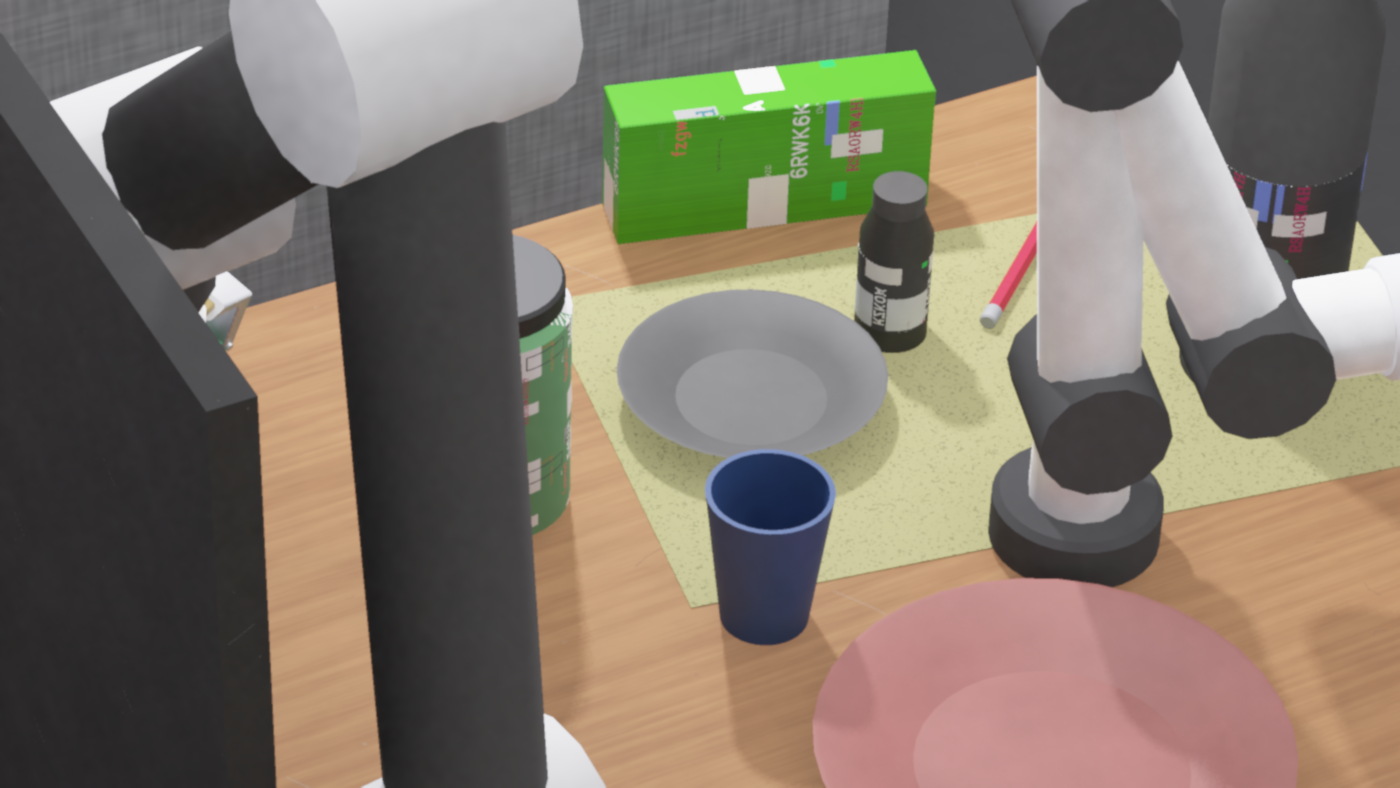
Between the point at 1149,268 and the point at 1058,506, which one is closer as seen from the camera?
the point at 1058,506

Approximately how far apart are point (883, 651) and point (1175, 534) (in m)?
0.20

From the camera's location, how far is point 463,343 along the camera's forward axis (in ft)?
5.71

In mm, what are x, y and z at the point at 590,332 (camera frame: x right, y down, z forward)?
(-62, -35, 2433)

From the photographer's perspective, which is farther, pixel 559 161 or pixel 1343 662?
pixel 559 161

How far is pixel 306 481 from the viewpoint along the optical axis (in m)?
2.33

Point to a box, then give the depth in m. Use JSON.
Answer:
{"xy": [761, 144], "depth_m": 2.477}

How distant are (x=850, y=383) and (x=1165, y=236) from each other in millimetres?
292

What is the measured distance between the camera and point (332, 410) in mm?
2373

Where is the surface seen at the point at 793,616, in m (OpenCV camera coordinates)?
(0.049, 0.116, 2.222)

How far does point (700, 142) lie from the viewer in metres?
2.46

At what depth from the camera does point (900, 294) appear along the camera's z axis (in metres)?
2.40

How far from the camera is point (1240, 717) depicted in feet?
7.15

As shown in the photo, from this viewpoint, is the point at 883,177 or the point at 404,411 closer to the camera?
the point at 404,411

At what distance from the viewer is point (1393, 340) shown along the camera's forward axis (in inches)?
86.98

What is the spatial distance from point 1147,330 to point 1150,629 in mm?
275

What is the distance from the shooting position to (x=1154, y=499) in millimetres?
2279

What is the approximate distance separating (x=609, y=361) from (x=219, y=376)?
883 millimetres

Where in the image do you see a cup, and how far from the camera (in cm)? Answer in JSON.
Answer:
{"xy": [767, 541], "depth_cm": 217.4}
